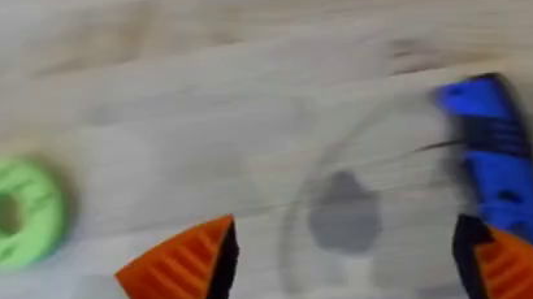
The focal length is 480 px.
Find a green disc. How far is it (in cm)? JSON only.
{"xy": [9, 207], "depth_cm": 39.5}
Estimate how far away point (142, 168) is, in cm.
38.9
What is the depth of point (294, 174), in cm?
38.0
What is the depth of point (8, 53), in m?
0.391
